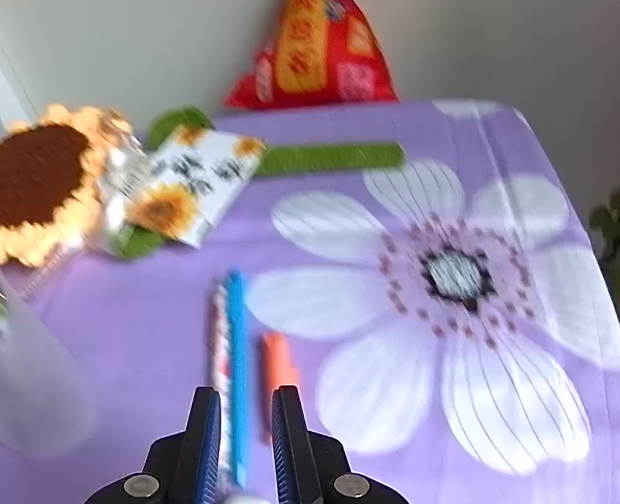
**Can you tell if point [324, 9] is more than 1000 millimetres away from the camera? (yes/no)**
No.

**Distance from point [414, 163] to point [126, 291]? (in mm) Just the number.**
247

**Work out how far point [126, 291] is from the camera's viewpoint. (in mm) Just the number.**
305

